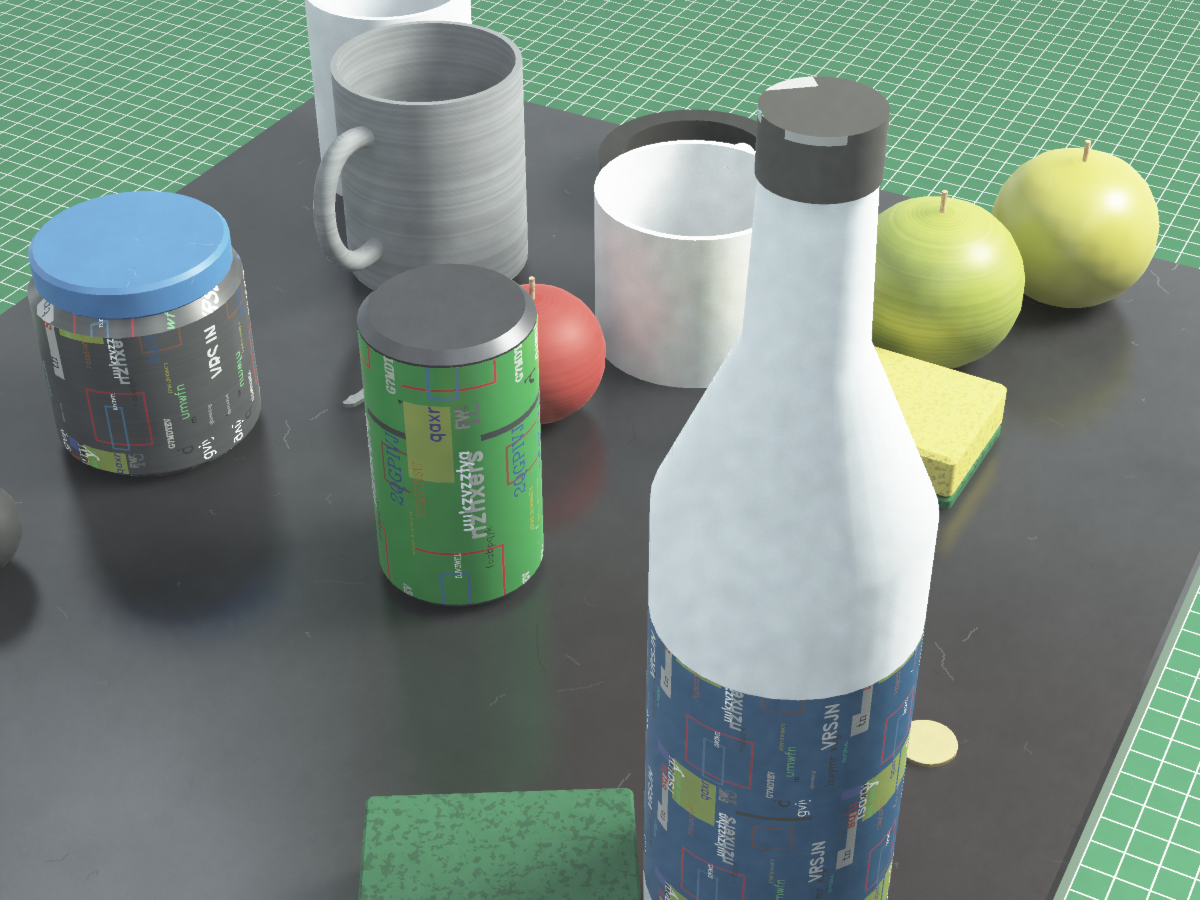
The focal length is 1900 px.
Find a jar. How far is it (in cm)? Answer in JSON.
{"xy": [144, 332], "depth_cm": 76.3}
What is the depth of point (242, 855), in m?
0.65
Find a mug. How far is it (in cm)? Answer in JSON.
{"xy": [425, 152], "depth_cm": 87.1}
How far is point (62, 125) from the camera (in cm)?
282.3
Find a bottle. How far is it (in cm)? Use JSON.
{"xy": [790, 550], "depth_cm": 46.9}
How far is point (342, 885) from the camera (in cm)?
63.5
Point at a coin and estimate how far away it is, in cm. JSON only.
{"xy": [931, 744], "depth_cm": 68.3}
